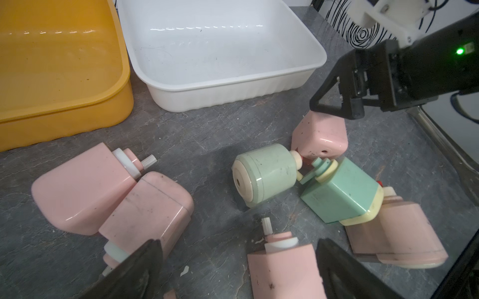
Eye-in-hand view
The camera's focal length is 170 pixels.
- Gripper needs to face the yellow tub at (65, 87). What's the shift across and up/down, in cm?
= 27.2 left, then 5.2 up
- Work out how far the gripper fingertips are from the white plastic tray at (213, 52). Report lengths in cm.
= 38.1
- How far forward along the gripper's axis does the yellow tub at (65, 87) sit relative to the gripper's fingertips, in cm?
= 21.5
